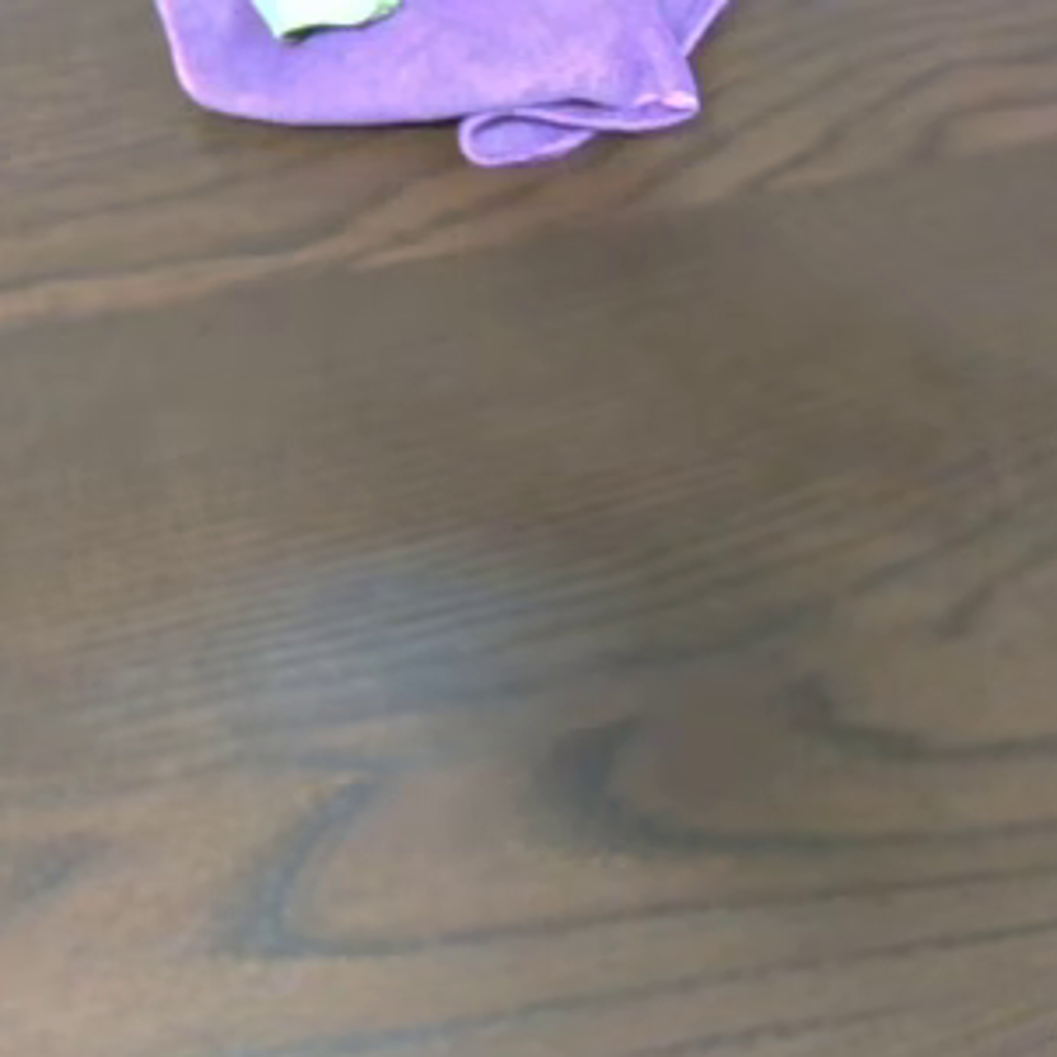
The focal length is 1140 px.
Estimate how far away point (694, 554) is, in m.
0.354
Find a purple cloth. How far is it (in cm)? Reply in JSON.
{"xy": [551, 71], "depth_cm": 38.2}
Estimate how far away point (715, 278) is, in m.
0.394
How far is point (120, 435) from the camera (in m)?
0.369
